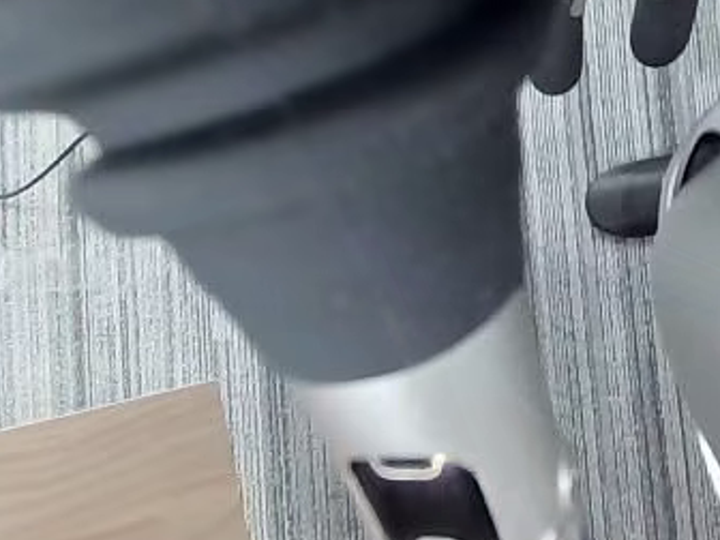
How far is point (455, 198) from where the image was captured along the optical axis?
66 millimetres

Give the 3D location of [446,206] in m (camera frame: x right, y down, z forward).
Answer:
(0.009, -0.007, 0.065)

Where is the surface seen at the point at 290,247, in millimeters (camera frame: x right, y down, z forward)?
(-6, -2, 62)

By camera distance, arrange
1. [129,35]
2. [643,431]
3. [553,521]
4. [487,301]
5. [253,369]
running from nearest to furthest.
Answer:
1. [129,35]
2. [487,301]
3. [553,521]
4. [643,431]
5. [253,369]

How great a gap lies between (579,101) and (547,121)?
0.113 feet

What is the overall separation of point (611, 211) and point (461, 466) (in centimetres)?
49.7

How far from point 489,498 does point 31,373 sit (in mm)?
842

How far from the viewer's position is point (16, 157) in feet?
2.765

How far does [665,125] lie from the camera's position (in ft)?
1.838

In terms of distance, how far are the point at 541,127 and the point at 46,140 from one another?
594 millimetres

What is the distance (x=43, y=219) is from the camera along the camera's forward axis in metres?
0.828

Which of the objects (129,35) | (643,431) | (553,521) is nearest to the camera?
(129,35)

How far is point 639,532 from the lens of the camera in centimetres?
56.8

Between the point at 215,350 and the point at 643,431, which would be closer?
the point at 643,431

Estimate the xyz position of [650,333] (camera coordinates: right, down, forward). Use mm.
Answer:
(262, 57, 566)

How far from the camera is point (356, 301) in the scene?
0.067 metres

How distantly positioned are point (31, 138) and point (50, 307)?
0.685ft

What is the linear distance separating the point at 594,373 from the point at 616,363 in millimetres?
22

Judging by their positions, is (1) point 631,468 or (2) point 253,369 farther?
(2) point 253,369

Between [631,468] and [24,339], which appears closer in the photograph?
[631,468]

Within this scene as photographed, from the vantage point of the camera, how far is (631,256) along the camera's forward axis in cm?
57.1

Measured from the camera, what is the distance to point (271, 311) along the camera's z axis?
0.234 ft

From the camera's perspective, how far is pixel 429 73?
0.056 meters
